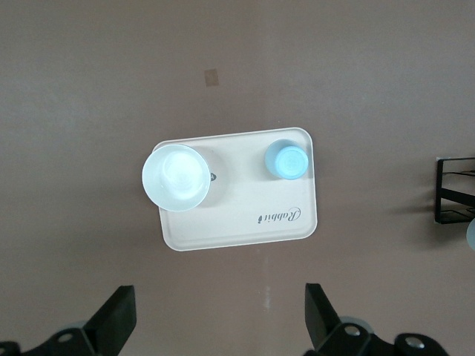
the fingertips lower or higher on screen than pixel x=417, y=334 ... Higher.
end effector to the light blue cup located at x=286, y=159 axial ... 300 millimetres.
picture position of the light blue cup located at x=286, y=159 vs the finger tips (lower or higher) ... Higher.
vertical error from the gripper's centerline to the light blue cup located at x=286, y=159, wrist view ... Up by 71 millimetres.
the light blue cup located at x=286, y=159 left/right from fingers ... Right by 83 millimetres.
